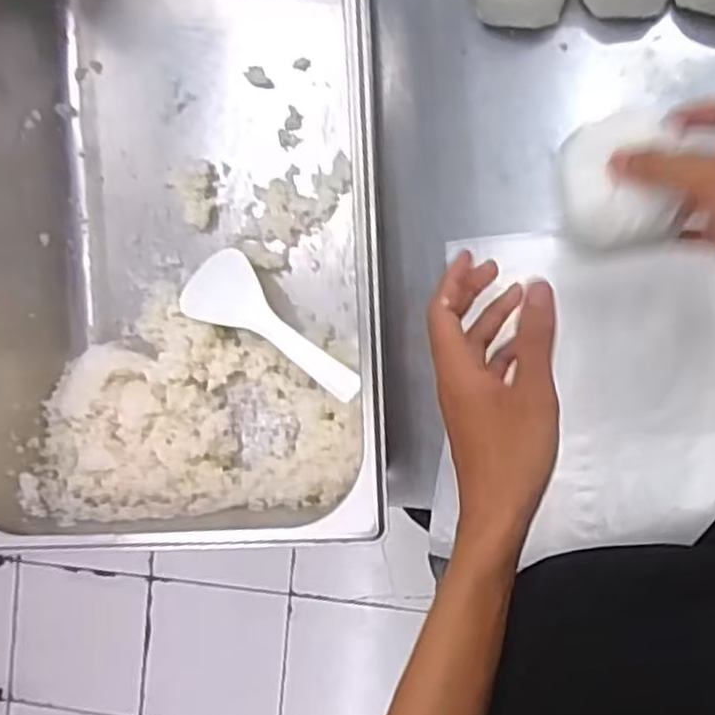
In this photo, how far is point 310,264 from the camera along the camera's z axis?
2.201 ft

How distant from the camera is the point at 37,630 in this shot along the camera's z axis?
1685 mm

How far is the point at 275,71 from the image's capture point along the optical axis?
684 millimetres

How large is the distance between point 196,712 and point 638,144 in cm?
151.6

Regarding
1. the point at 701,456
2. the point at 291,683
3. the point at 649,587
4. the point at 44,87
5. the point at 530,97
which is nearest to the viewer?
the point at 649,587

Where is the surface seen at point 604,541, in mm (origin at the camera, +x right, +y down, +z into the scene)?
(196, 147, 574)

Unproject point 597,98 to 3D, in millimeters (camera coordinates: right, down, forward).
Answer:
(196, -206, 615)

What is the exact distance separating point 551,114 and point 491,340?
0.256 meters

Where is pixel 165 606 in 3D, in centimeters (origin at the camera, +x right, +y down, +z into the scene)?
(-38.7, 52.0, 160.3)

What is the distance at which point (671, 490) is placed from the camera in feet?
1.867

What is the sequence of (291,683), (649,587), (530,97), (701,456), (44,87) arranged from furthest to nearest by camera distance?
(291,683) → (44,87) → (530,97) → (701,456) → (649,587)

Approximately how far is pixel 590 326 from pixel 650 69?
21.0 cm

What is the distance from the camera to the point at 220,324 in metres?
0.645

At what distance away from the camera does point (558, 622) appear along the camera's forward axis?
47.9 centimetres

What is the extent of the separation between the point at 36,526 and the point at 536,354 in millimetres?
401

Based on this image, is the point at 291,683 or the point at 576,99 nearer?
the point at 576,99

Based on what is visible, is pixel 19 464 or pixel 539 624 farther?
pixel 19 464

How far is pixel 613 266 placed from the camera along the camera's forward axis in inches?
23.77

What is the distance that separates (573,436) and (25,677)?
1546 millimetres

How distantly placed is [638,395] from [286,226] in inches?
12.73

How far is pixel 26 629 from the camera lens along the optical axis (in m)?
1.690

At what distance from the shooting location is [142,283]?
0.694 m
